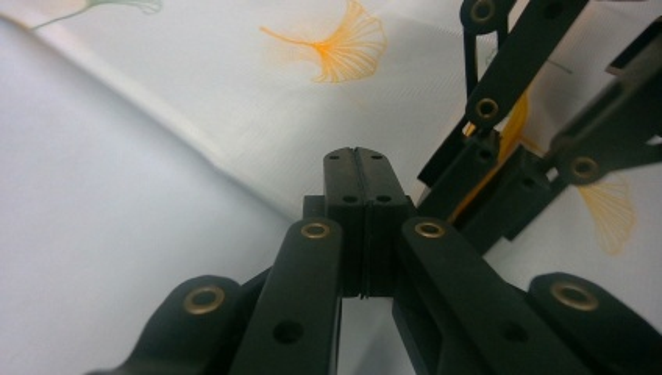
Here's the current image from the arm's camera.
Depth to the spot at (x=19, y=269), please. About 109 mm
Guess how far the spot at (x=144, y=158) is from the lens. About 135 mm
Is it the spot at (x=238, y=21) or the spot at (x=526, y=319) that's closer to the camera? The spot at (x=526, y=319)
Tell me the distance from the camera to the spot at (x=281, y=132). About 145 mm
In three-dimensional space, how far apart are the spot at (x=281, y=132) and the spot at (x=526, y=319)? About 120 mm
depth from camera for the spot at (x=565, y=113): About 161 mm
